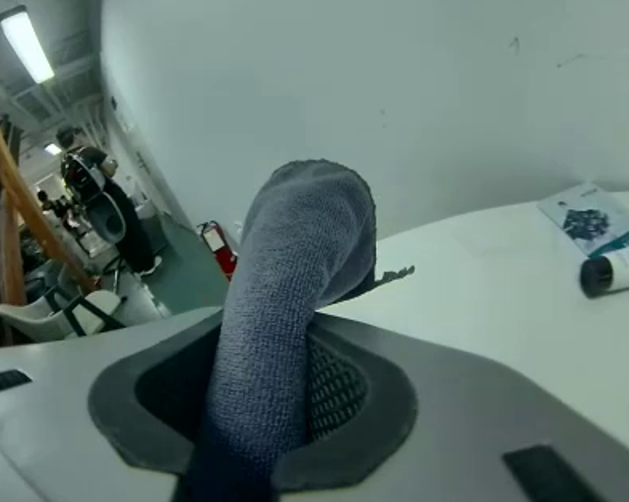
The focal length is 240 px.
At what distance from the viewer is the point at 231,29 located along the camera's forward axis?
44.2 cm

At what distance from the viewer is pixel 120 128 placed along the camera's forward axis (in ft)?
7.328

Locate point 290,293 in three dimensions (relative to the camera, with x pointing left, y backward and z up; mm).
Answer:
(8, -87, -15)

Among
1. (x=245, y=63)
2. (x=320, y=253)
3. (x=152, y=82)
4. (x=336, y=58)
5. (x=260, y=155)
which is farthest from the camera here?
(x=152, y=82)

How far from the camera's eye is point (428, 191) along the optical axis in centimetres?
46.8

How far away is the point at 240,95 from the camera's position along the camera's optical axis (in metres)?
0.606

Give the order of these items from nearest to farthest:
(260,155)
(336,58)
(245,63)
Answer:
(336,58) → (245,63) → (260,155)

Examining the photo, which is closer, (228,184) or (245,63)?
(245,63)

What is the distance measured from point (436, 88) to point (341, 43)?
0.625 ft

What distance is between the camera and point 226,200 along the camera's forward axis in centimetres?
122.2

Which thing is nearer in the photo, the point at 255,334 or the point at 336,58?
the point at 255,334

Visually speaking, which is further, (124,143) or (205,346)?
(124,143)

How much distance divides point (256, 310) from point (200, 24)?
34.04 inches

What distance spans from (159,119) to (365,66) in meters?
1.459

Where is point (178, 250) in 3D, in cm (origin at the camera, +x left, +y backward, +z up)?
(148.3, -241.9, -4.1)

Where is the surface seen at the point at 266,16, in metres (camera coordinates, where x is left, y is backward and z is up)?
(0.080, -0.372, 0.513)

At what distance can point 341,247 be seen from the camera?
10.8 cm

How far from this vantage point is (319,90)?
0.452 metres

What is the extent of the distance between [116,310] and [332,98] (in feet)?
4.597

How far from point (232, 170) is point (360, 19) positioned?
2.612ft

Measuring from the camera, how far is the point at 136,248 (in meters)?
2.021

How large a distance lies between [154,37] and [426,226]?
4.115 ft

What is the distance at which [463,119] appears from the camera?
33.6 cm
